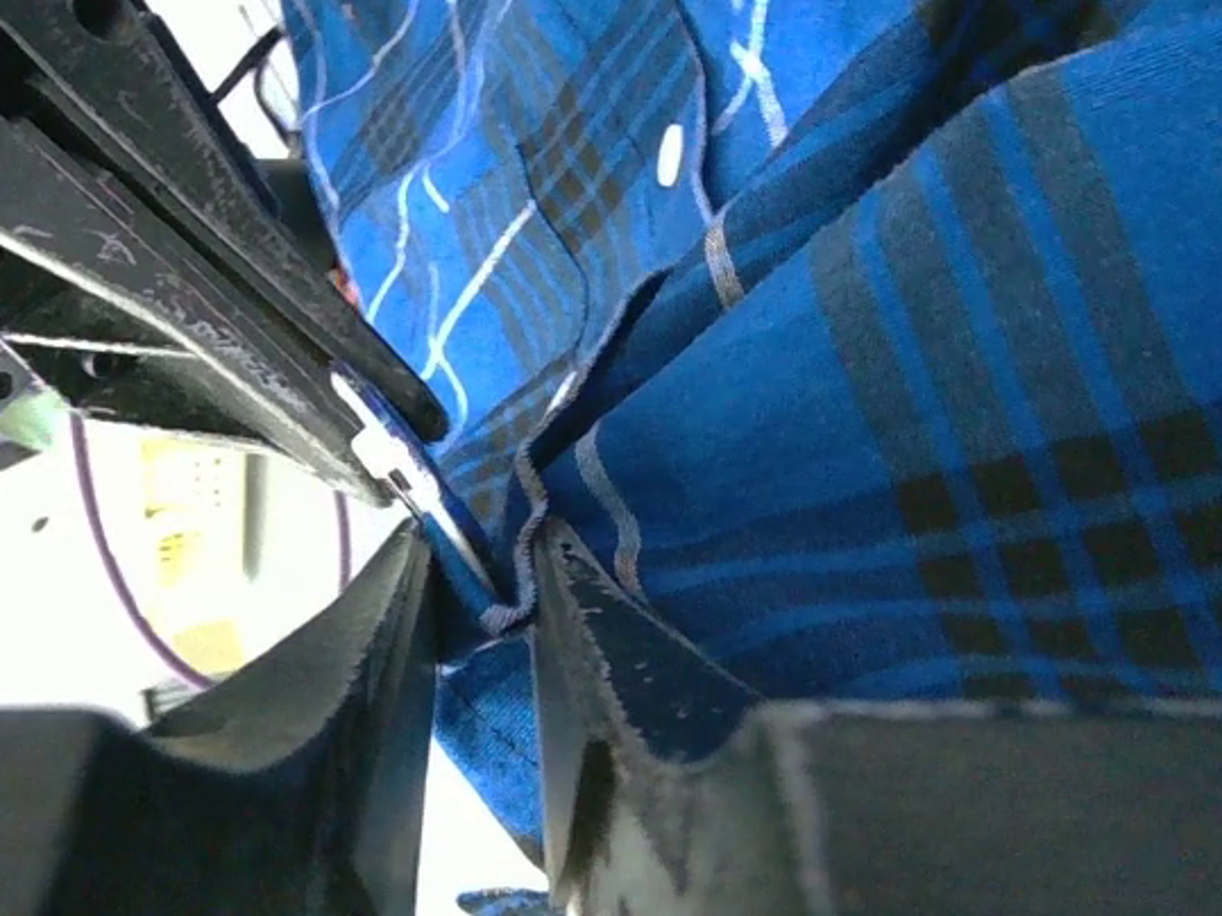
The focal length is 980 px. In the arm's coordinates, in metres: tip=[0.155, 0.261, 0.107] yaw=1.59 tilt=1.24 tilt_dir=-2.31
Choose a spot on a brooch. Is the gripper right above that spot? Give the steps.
Brooch: pixel (393, 463)
Where the gripper would land: (485, 531)
Error right in the picture ≈ -0.001 m
Error up in the picture ≈ 0.011 m
Picture right, in the arm's axes = (cos(yaw), sin(yaw)) = (cos(1.59), sin(1.59)) = (-0.019, 1.000)
Picture up, in the arm's axes = (-sin(yaw), cos(yaw)) = (-1.000, -0.019)
Move = error right · picture right + error up · picture up = -0.001 · (-0.019, 1.000) + 0.011 · (-1.000, -0.019) = (-0.011, -0.001) m
Target = tip + move = (0.155, 0.261) + (-0.011, -0.001) = (0.144, 0.260) m
Distance to move = √((-0.011)² + (-0.001)²) = 0.011 m
Lined up (within 0.02 m)? 0.011 < 0.02, so yes
